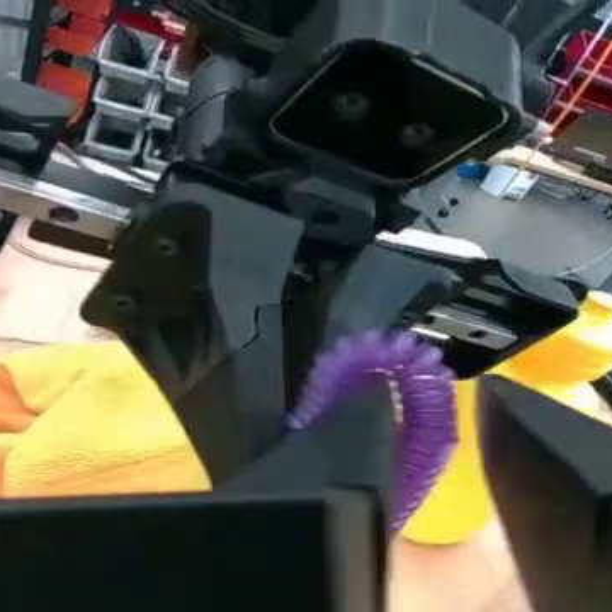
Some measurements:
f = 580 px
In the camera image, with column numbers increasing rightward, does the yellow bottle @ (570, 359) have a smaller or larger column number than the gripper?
larger

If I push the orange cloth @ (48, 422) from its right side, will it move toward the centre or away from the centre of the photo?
away from the centre

